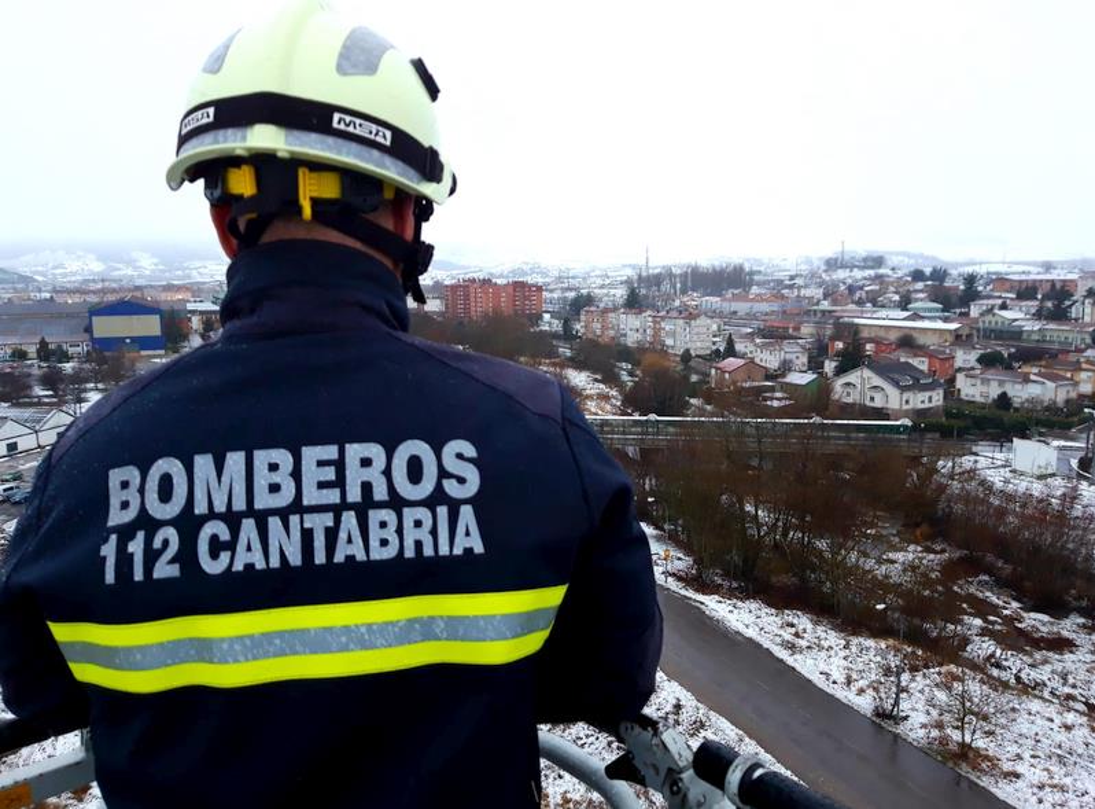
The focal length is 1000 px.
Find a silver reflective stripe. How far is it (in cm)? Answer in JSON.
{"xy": [312, 640], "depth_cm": 90.6}
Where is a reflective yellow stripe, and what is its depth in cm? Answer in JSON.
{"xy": [313, 618], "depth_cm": 90.7}
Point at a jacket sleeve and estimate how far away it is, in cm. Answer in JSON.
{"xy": [603, 600], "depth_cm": 96.8}
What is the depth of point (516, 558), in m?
0.92
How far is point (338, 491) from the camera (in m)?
0.91
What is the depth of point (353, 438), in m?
0.92
